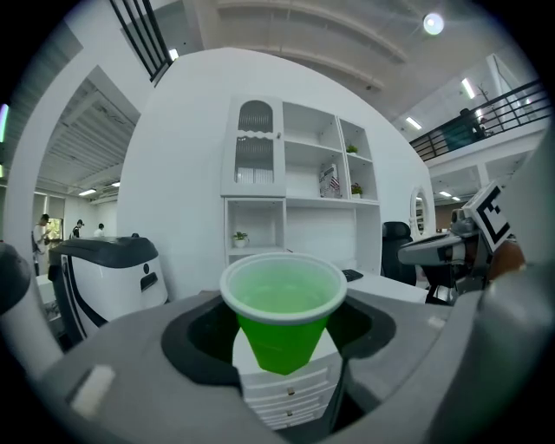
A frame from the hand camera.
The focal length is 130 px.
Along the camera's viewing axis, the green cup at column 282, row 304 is 11.3 cm out.
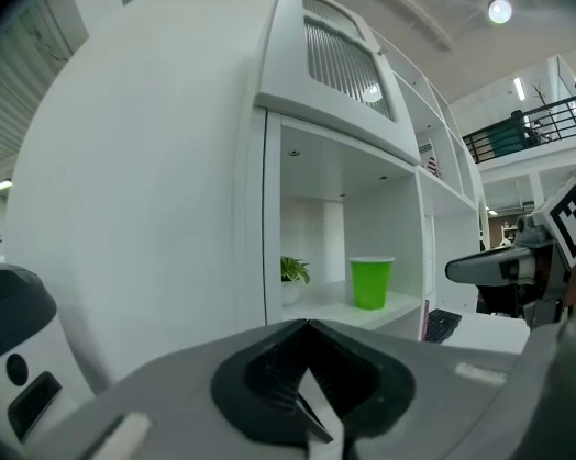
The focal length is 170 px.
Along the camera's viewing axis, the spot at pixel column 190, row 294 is 29.4 cm out.
